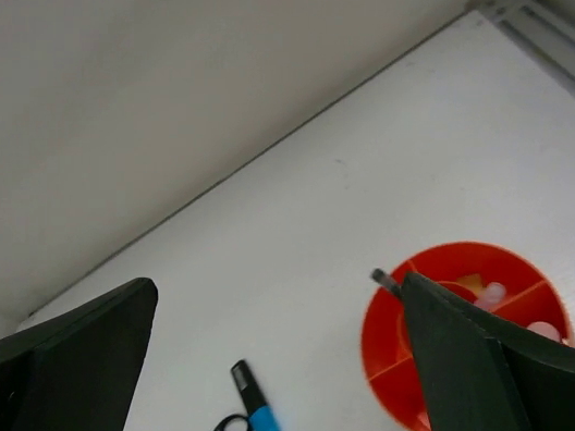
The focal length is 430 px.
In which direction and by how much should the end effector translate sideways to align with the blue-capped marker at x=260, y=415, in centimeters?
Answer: I'd say 2.9 cm to the left.
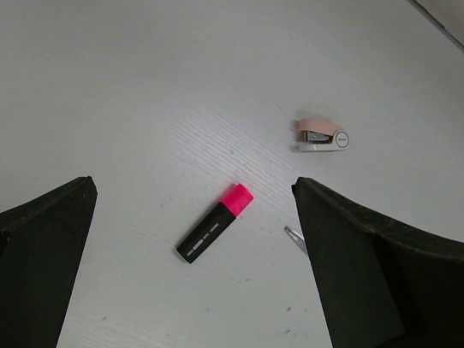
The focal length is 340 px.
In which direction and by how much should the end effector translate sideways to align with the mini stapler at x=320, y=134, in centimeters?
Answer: I'd say 14.9 cm to the right.
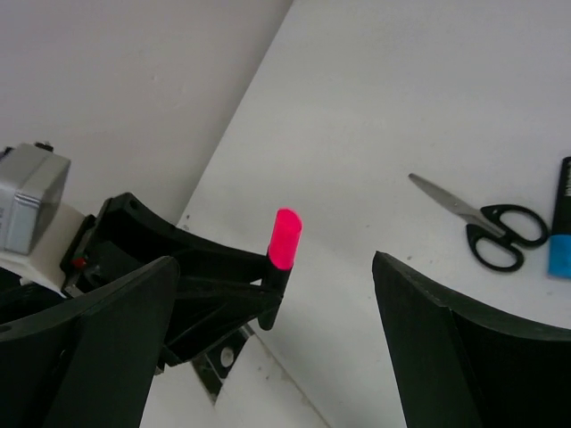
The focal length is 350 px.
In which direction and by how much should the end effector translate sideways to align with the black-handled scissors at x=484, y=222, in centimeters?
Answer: I'd say 19.8 cm to the right.
